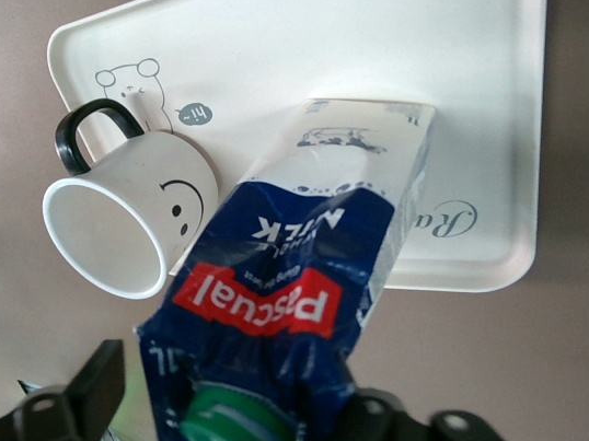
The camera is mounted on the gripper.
lateral move to align with the green cap located at (233, 424) (centimeters; use signs: + is right): 0.5
